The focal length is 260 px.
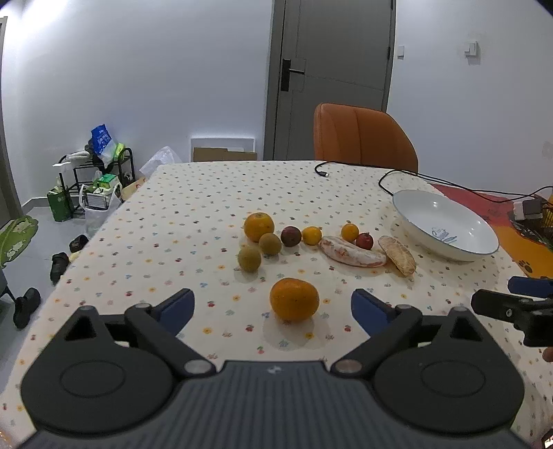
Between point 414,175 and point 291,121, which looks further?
point 291,121

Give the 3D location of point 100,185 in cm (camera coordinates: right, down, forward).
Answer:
(-116.7, -30.2, 143.1)

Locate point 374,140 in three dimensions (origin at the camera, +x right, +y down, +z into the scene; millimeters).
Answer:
(356, -320, 825)

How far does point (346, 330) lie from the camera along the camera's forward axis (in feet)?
0.721

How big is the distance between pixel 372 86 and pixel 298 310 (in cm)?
190.9

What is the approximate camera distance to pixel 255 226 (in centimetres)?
31.7

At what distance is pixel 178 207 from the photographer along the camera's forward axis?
398mm

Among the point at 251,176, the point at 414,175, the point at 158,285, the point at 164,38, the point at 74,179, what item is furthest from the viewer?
the point at 74,179

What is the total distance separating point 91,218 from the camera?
1.441m

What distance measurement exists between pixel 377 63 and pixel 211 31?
120.0cm

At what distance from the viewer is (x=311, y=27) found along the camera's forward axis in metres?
1.338

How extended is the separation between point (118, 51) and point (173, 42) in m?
0.437

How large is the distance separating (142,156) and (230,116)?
2.368 feet

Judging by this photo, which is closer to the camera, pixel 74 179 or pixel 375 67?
pixel 375 67

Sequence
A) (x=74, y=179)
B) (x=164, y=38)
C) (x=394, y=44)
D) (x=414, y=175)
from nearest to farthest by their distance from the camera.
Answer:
(x=414, y=175) < (x=164, y=38) < (x=394, y=44) < (x=74, y=179)

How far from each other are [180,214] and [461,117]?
1333mm

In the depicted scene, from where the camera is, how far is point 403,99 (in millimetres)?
1439

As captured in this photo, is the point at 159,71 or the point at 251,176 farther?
the point at 159,71

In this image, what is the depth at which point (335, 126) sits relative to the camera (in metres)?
0.725

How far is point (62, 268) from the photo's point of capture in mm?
1149

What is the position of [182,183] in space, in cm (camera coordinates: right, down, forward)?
(-18.2, -9.4, 48.3)

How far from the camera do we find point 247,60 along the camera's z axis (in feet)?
4.747

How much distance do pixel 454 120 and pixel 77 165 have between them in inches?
97.03
